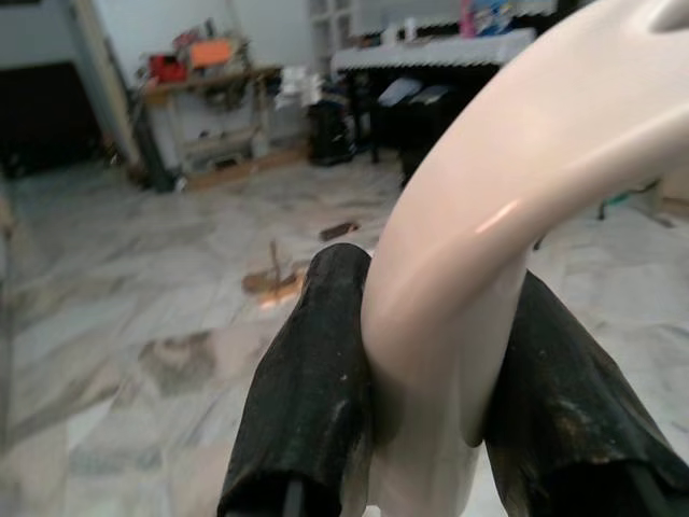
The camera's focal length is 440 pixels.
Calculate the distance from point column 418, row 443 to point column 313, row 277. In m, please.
0.032
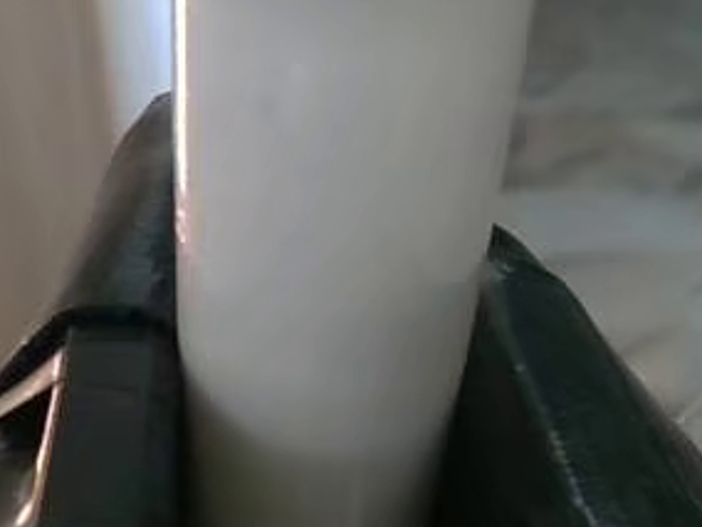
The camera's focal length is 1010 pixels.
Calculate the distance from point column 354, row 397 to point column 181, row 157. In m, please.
0.019
